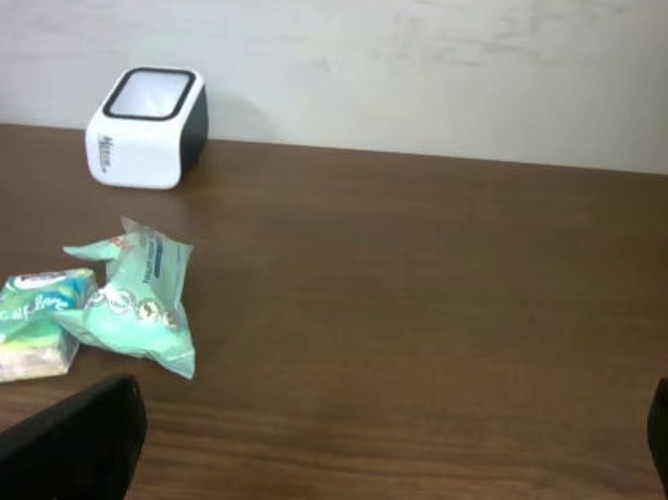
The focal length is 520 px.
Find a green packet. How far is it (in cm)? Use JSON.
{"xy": [130, 320], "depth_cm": 29.7}
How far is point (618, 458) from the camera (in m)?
0.28
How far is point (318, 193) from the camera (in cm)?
52.3
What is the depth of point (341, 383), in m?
0.31
